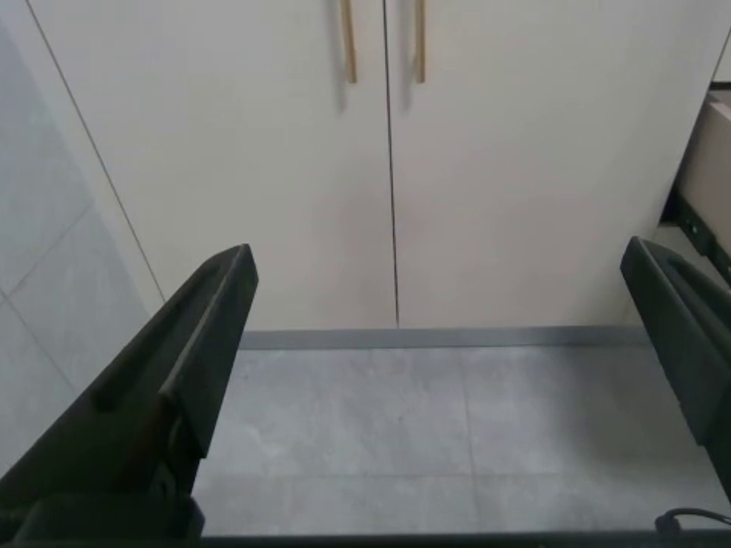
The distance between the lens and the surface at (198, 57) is 61.6 cm.
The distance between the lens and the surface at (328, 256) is 81.3 cm.
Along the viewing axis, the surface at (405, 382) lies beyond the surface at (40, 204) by 30.1 cm.
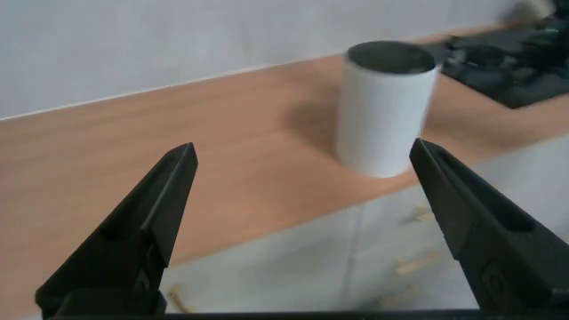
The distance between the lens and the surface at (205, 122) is 68.7 cm.
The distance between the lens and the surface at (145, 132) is 67.0 cm.
